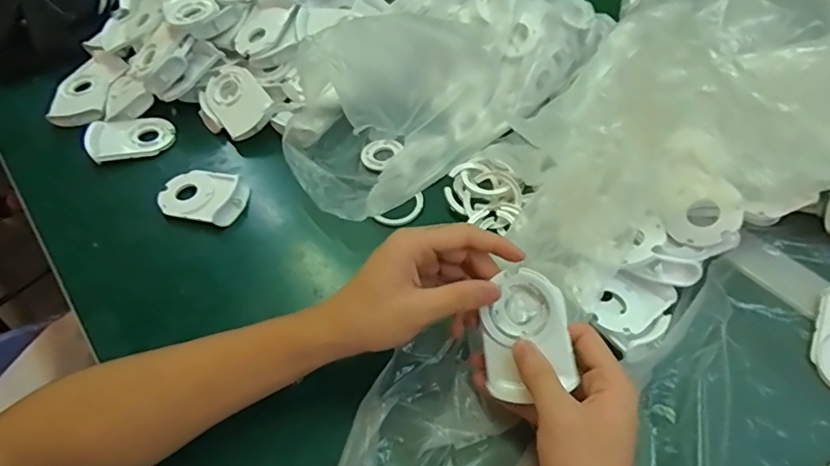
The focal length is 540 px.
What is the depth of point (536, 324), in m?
0.350
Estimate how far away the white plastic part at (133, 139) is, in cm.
57.2
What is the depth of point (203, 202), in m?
0.508
